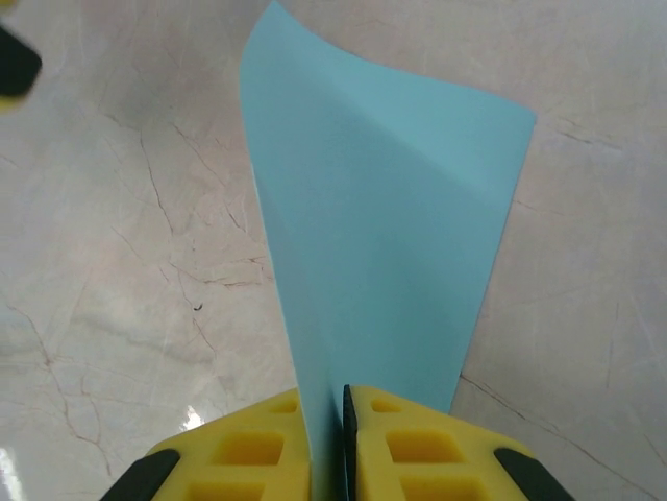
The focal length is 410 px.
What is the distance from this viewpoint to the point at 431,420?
72 mm

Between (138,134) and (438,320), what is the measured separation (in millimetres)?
154

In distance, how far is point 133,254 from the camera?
161 mm

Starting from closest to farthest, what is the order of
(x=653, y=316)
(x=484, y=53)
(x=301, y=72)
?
(x=653, y=316)
(x=484, y=53)
(x=301, y=72)

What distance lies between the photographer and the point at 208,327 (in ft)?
0.46

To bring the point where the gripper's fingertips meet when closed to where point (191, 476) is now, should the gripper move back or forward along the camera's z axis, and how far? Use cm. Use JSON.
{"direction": "back", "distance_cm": 3.5}

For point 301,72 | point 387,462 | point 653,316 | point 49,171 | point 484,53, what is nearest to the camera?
point 387,462

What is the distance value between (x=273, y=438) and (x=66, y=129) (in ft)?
0.66

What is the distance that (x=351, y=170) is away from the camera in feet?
0.47

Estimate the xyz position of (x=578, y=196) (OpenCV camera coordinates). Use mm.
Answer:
(73, -16, 119)

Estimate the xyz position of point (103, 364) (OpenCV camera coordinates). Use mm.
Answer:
(-81, 41, 146)

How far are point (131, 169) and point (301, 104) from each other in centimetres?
8.0

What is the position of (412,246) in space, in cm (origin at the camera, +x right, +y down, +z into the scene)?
(2.6, -0.2, 12.7)

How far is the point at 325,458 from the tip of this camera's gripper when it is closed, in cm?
1.9

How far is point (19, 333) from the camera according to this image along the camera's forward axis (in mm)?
163

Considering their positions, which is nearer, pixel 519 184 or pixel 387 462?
pixel 387 462

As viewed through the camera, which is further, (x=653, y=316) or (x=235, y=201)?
(x=235, y=201)

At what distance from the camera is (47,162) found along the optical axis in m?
0.20

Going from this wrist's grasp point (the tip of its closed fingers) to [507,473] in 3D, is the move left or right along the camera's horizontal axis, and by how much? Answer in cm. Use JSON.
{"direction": "right", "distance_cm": 2.4}

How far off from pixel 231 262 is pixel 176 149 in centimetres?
6.3

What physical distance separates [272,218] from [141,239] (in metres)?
0.06

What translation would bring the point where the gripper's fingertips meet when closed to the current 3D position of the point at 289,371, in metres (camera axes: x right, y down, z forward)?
(-0.014, 0.002, 0.033)

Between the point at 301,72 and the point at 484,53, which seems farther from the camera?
the point at 301,72

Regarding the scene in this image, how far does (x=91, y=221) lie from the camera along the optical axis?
0.17 metres

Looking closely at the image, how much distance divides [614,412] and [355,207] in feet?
0.29

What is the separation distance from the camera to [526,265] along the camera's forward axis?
0.382 ft

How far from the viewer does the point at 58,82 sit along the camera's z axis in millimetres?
218
